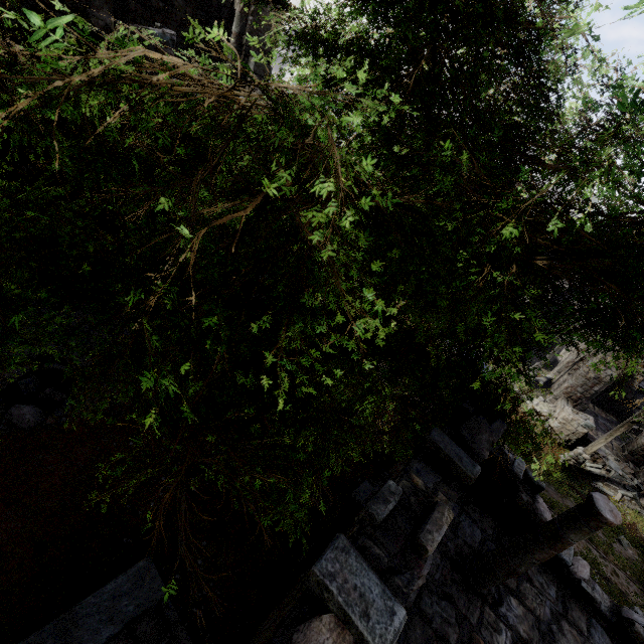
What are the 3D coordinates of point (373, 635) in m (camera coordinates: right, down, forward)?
(0.40, 2.42, 2.48)

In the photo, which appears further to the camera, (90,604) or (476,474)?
(90,604)

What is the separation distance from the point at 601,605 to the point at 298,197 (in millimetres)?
13602

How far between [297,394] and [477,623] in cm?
733

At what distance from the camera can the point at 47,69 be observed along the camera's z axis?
7.25 ft

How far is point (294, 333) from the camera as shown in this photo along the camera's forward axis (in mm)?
2336

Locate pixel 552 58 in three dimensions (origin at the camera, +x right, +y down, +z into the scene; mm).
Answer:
(2505, -2854, 3492)

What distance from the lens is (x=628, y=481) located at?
17359 mm

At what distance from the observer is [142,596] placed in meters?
5.70

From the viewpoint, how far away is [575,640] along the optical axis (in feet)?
26.6

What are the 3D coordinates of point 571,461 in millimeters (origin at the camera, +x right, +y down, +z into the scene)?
(13173, 7371, 17031)

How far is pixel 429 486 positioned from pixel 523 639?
7224mm

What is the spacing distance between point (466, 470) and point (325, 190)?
4.31 metres

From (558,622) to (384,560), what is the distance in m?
9.17

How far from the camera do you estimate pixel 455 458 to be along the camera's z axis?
4496 mm

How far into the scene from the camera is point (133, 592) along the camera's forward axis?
5.69 m

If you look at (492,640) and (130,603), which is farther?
(492,640)

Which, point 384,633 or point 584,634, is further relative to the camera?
point 584,634

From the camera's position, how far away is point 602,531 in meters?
14.2

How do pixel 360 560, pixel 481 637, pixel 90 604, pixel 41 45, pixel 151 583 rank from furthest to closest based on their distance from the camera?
pixel 481 637, pixel 151 583, pixel 90 604, pixel 360 560, pixel 41 45

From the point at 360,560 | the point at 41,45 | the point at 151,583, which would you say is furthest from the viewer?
the point at 151,583

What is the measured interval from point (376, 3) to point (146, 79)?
9.82 ft

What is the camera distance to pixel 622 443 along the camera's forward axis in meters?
22.1
